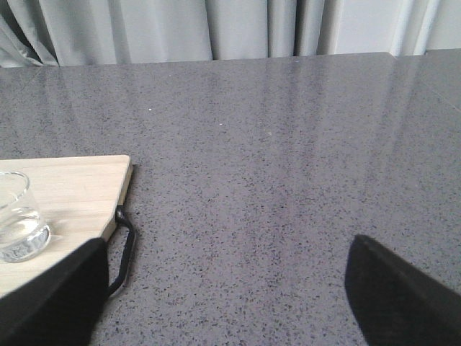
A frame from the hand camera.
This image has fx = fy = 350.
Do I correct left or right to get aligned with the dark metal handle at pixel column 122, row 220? left
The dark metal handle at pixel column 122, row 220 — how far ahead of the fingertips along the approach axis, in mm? 202
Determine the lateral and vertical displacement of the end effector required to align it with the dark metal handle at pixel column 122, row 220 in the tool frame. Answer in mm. left: 104 and down: 98
